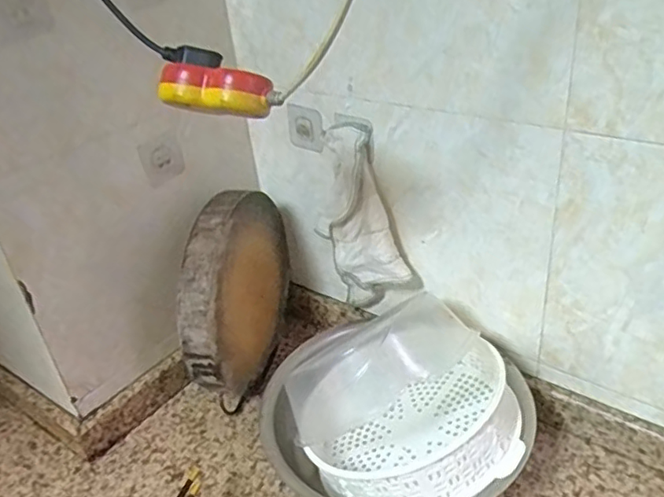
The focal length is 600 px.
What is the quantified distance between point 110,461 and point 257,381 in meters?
0.207

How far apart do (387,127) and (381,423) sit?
34.6 centimetres

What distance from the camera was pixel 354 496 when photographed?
60.4 centimetres

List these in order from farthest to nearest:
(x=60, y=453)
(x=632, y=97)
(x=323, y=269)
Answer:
(x=323, y=269) > (x=60, y=453) > (x=632, y=97)

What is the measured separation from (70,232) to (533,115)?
511 mm

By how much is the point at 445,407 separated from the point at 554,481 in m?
0.141

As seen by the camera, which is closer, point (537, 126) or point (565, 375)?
point (537, 126)

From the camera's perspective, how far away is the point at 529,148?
60.9 centimetres

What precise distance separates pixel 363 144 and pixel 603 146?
0.276 meters

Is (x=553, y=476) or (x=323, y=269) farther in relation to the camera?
(x=323, y=269)

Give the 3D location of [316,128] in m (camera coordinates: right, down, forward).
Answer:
(-0.020, -0.156, 0.782)

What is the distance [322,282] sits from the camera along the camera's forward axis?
899 mm

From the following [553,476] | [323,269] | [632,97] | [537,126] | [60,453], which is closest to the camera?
[632,97]

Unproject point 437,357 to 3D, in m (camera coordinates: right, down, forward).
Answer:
(0.120, 0.125, 0.686)

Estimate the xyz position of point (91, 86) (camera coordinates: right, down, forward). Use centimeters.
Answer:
(-27.5, -18.6, 68.7)

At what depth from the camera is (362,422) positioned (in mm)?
694

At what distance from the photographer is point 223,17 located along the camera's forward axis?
818 mm

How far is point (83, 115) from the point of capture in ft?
2.225

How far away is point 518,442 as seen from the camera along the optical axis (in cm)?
61.1

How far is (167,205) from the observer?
77.1 centimetres

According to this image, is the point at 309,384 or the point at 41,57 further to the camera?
the point at 309,384

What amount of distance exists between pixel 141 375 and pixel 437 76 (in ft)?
1.710

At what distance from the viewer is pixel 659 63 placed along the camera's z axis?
49.8 centimetres
